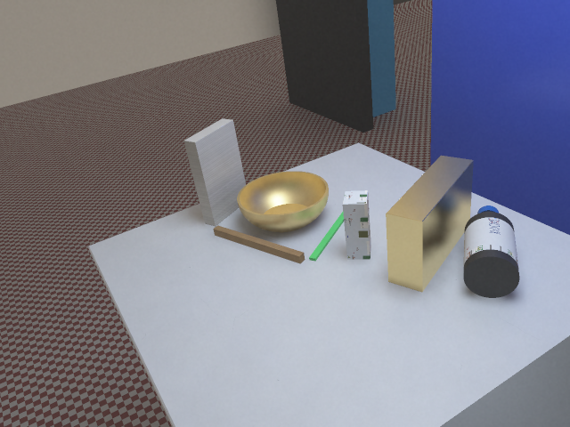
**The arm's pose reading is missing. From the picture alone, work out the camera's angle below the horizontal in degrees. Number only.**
30

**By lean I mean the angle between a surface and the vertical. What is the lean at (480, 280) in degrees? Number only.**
0

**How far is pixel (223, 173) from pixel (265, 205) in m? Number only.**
0.10

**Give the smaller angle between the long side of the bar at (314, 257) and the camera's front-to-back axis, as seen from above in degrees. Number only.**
32

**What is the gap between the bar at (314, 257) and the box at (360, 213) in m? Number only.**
0.03

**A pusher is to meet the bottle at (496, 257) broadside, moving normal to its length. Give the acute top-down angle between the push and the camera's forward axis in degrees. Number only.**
73

